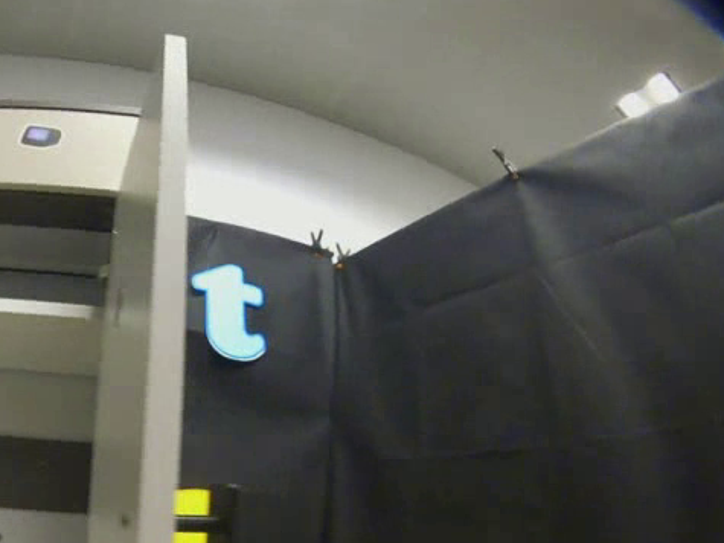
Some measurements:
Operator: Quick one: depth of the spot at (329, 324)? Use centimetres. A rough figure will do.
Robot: 132
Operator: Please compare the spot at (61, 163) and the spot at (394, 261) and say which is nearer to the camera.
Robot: spot at (61, 163)
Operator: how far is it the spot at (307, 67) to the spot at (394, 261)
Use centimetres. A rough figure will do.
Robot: 115
